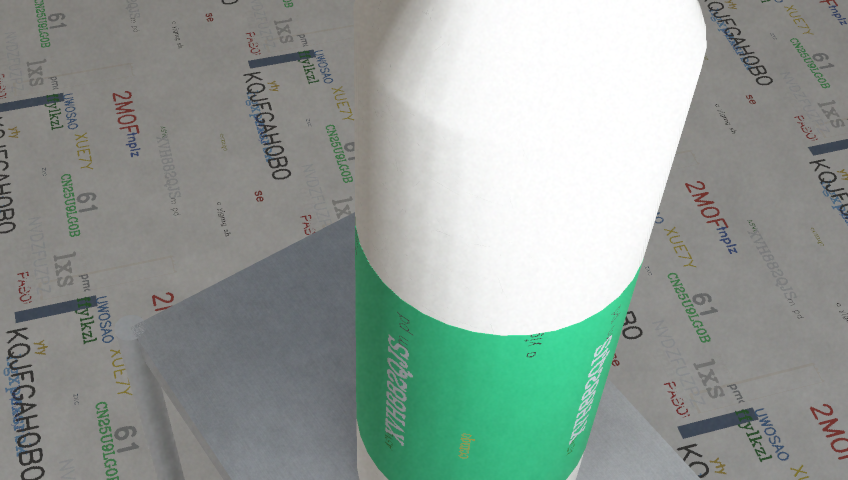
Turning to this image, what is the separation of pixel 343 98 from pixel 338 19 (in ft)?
0.433

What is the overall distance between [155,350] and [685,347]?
2.504ft

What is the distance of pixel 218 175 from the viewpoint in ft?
4.219

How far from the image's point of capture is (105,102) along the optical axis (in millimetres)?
1345

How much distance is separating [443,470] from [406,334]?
72 millimetres

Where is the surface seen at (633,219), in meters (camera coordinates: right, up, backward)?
(0.054, 0.005, -0.313)

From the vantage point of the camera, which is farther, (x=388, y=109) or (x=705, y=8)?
(x=705, y=8)

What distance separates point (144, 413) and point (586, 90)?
1.160ft

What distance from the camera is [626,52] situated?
0.270 m

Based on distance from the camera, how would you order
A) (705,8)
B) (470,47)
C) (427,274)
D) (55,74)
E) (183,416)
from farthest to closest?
(705,8) > (55,74) > (183,416) > (427,274) > (470,47)

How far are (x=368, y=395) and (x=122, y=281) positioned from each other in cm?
83.8

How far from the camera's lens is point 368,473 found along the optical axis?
1.478 ft

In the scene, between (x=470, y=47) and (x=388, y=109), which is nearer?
(x=470, y=47)

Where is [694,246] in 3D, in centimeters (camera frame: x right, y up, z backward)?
(28.1, -0.7, -125.3)

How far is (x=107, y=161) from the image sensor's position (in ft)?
4.238

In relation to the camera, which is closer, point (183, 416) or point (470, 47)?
point (470, 47)

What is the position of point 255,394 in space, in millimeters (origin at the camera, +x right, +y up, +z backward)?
(-69, -64, -498)

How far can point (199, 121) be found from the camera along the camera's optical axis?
133.3cm

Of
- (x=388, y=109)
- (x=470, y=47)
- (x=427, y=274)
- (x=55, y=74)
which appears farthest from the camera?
(x=55, y=74)

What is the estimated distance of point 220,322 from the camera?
51.9cm

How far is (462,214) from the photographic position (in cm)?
29.8

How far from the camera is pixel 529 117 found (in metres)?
0.271

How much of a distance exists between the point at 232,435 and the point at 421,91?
249 millimetres
